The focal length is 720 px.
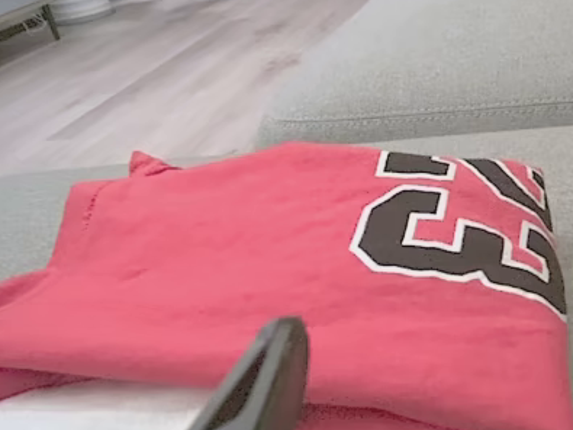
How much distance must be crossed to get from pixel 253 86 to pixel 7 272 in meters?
1.696

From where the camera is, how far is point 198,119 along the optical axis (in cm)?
185.1

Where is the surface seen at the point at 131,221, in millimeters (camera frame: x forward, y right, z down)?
(294, -58, 3)

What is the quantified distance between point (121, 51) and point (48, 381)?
8.638 feet

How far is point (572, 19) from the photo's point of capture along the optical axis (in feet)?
2.109

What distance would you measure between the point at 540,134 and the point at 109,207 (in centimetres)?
24.5

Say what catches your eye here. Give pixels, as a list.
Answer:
- jersey (267, 310)

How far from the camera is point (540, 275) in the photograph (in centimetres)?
21.8

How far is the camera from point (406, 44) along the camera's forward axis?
0.697 m

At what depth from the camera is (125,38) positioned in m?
2.940

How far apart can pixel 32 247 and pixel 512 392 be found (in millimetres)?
284

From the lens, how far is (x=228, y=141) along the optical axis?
1.665 m

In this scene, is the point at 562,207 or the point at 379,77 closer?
the point at 562,207

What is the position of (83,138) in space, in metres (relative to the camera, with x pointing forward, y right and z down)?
(1.904, -0.479, -0.180)

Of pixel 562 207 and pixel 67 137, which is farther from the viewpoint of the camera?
pixel 67 137

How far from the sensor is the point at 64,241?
0.308m

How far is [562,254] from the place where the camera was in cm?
26.9

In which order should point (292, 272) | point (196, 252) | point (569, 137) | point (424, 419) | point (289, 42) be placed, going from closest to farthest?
point (424, 419) → point (292, 272) → point (196, 252) → point (569, 137) → point (289, 42)
